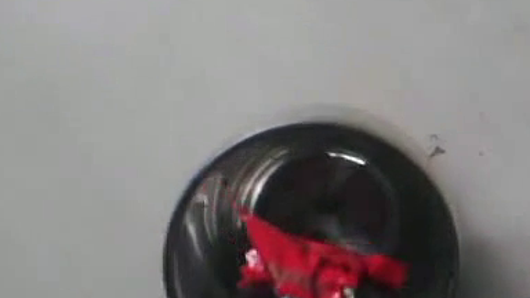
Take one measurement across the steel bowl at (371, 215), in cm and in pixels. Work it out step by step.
Physical size ≈ 6.7 cm
Edges: (165, 243), (451, 219)
Size in the image = sqrt((451 - 165)^2 + (243 - 219)^2) = 287 px
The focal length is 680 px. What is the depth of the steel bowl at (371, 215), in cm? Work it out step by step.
Depth = focal length * physical size / size in the image = 680 * 6.7 / 287 = 15.9 cm
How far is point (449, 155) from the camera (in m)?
0.229
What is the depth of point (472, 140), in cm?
22.8
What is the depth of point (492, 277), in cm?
22.9
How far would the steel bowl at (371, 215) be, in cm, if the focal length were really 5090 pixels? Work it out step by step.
Depth = focal length * physical size / size in the image = 5090 * 6.7 / 287 = 118.8 cm
